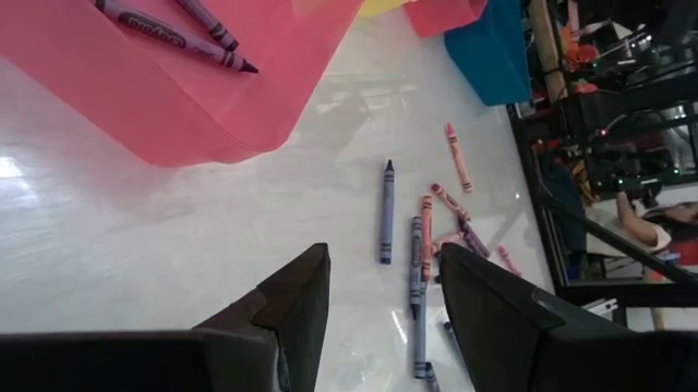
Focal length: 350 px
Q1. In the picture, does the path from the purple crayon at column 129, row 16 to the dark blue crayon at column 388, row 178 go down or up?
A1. down

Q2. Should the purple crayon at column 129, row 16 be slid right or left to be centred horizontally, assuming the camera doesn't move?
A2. right

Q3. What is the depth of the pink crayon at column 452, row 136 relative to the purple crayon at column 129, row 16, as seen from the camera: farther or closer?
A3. farther

